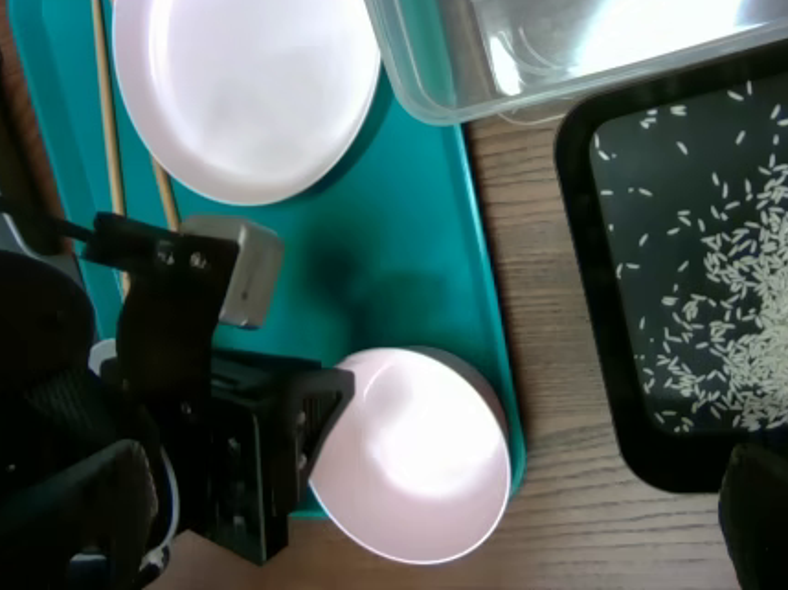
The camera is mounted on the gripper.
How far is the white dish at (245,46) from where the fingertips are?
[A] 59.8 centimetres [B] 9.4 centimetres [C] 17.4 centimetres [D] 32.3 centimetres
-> D
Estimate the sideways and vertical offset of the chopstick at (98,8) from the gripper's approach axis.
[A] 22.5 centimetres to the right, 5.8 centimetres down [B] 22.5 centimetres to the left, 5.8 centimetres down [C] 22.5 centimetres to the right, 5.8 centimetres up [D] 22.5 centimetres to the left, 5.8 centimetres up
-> D
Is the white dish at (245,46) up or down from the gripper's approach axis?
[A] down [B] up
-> B
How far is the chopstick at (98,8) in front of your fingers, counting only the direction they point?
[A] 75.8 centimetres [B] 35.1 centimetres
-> B
